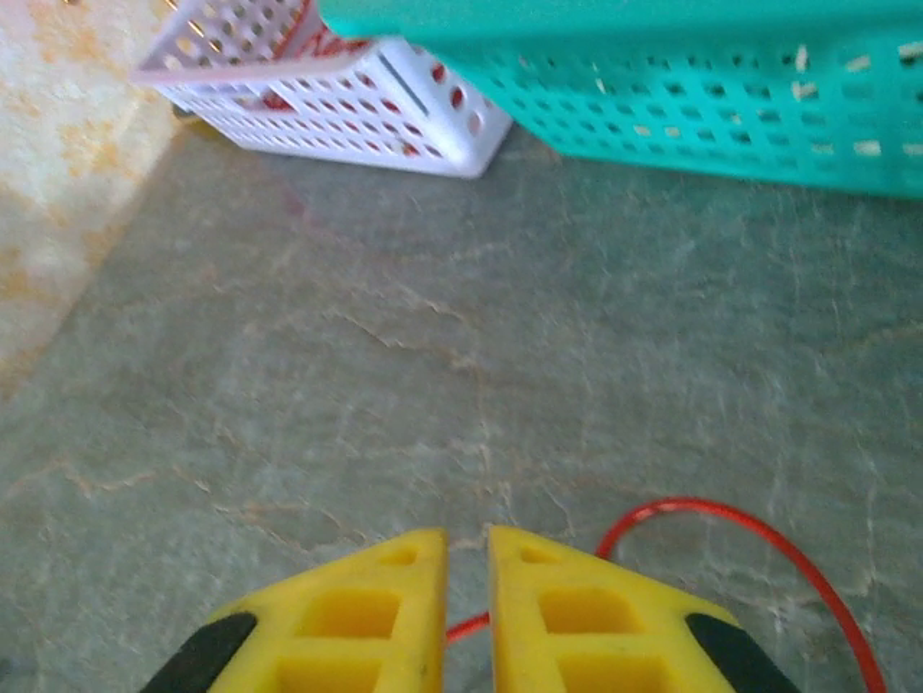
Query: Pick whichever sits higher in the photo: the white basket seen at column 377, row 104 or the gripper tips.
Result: the white basket seen at column 377, row 104
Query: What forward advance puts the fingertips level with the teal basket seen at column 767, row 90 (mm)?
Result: around 75 mm
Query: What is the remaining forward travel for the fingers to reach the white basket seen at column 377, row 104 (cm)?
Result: around 18 cm
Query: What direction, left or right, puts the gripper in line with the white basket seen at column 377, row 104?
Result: left
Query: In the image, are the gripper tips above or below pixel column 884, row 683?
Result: above
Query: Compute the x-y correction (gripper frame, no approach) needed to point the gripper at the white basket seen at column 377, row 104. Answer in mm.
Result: 37 mm to the left, 59 mm up
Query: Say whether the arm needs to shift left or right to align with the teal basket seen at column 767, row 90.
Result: right
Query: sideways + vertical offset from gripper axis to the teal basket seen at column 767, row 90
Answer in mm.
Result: 70 mm to the right, 68 mm up
